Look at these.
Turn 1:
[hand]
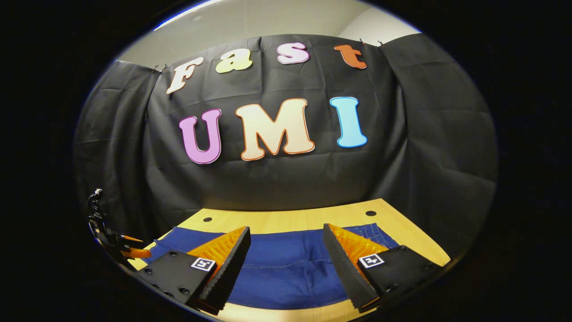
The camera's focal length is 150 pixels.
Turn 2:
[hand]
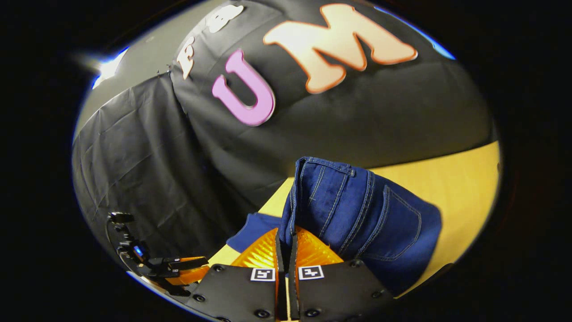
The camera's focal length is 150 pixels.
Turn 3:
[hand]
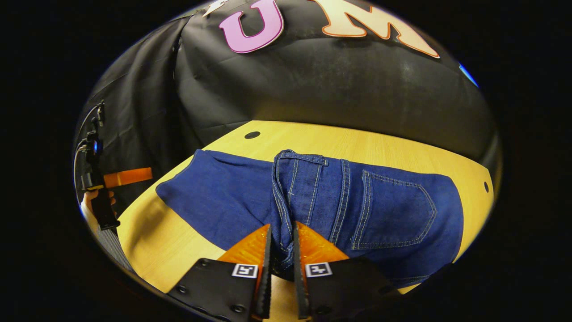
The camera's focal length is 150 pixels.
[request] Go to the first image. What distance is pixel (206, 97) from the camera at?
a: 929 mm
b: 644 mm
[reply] b
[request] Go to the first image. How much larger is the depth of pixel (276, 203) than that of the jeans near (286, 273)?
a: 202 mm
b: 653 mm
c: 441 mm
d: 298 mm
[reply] c
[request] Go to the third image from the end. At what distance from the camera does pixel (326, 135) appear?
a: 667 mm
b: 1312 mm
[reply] a
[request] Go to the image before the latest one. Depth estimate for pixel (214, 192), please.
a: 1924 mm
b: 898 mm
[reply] b
